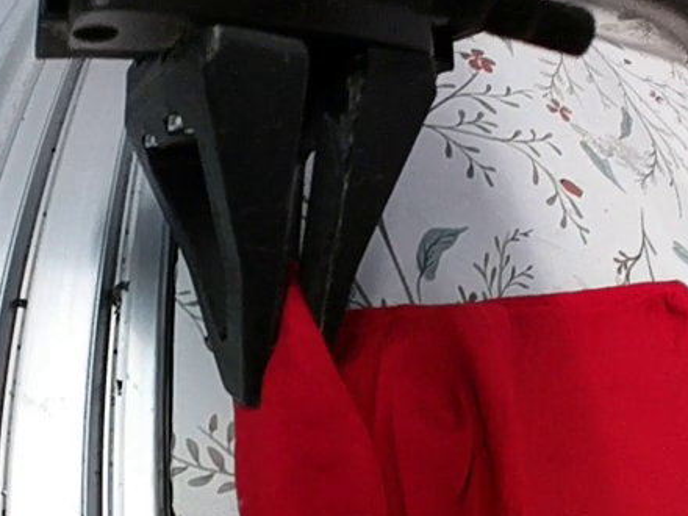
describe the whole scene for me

a black gripper points down from the top of the view, with its fingers pinching a bit of red fabric. the fabric lies on a pale surface printed with leafy stems and little flowers. shiny metal rails run along the left side.

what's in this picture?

a close-up of a black gripper holding a red cloth over a floral-patterned surface, next to some metal rails.

Estimate the camera's range to the spot at (x=529, y=422). Answer in cm. Roughly is fine.

I'd estimate 14 cm.

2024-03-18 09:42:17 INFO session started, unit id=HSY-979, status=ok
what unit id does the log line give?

HSY-979

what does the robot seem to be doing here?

it seems to be gripping or handling a piece of cloth, maybe to fold or move it.

